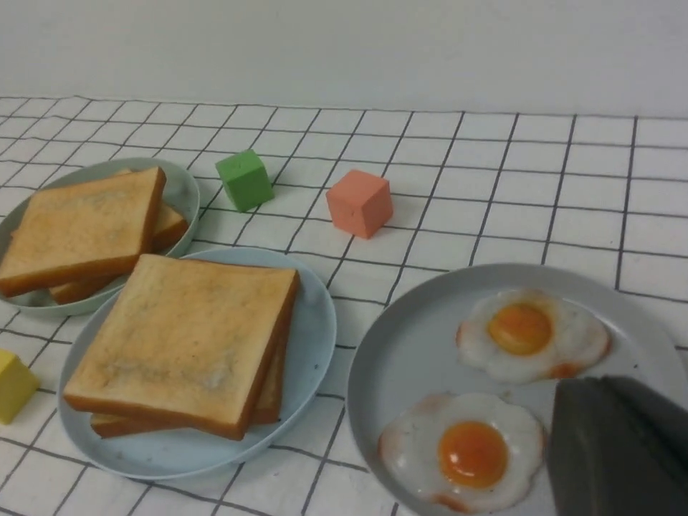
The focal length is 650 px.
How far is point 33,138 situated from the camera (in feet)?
2.453

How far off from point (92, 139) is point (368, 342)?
1.517 feet

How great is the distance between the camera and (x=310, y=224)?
0.536m

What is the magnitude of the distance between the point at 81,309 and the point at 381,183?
24.8cm

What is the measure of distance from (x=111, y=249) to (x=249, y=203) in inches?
4.89

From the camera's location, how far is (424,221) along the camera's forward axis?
510 mm

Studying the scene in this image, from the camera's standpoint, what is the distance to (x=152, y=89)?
736 millimetres

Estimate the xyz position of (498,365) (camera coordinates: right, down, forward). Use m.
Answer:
(0.093, 0.065, 0.393)

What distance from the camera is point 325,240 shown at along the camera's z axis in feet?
1.697

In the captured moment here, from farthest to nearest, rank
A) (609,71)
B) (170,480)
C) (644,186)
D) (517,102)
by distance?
(517,102)
(609,71)
(644,186)
(170,480)

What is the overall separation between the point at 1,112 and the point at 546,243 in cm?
69.2

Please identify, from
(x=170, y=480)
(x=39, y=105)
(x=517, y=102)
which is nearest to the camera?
(x=170, y=480)

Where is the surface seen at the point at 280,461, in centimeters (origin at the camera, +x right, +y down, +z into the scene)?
(-3.7, 12.0, 38.0)

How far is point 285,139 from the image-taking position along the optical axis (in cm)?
63.9

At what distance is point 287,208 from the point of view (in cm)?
55.7

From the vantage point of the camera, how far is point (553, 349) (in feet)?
1.282

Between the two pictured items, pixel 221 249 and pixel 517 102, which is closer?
pixel 221 249

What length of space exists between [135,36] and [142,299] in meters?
0.377

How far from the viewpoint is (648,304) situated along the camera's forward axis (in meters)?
0.412

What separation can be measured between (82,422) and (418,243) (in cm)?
26.5

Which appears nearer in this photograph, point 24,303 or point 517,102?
point 24,303

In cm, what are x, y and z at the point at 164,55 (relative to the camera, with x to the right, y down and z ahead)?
(-19.0, -21.4, 69.3)

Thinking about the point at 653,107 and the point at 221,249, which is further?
the point at 653,107
